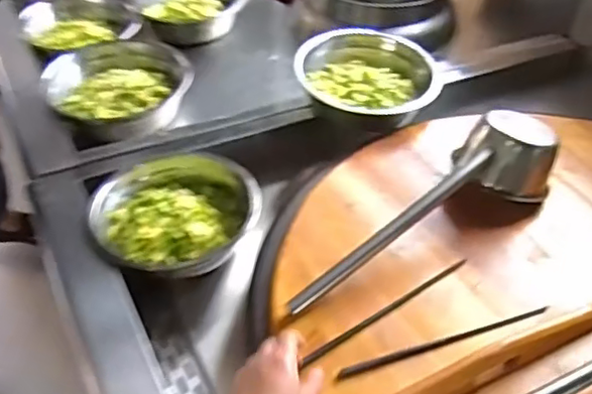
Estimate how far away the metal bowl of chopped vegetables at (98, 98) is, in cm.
107.5
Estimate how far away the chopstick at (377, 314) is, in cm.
72.9
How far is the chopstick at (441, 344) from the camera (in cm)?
69.6
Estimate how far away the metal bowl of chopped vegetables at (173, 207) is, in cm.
87.8
